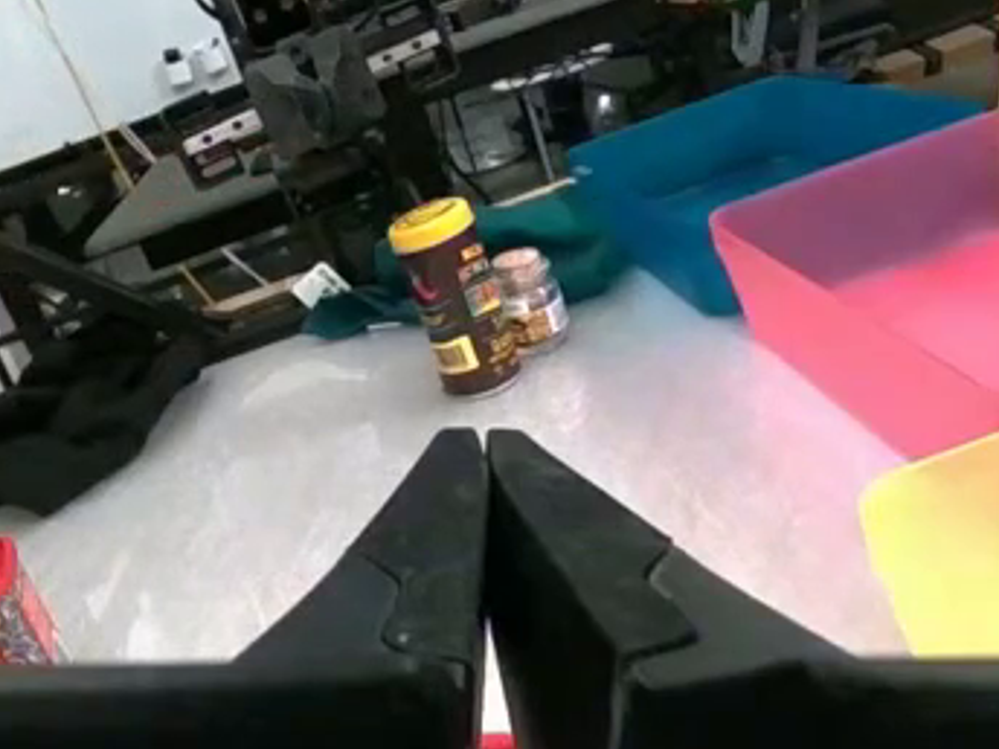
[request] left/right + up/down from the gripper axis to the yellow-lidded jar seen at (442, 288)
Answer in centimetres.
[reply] Right 1.2 cm, down 12.2 cm.
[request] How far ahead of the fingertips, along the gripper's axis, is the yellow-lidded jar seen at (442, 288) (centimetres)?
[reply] Approx. 40.7 cm.
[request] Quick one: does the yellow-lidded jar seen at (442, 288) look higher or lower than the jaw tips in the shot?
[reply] Higher.
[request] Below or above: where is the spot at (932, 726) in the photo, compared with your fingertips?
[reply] Below.
